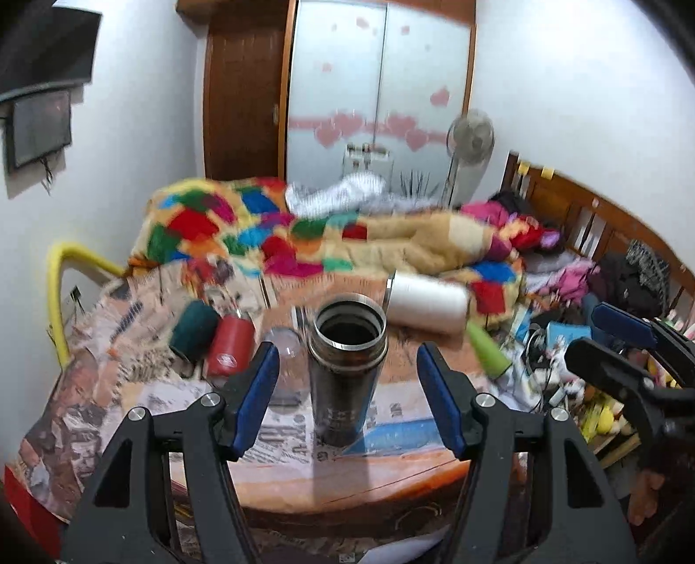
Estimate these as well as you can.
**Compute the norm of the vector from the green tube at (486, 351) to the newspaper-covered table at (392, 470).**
43.2 centimeters

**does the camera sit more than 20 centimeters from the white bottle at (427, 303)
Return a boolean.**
true

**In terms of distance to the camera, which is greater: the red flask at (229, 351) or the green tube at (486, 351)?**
the green tube

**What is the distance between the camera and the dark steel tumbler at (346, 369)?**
18.6 centimeters

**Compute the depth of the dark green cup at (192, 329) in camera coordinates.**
36.0 centimeters

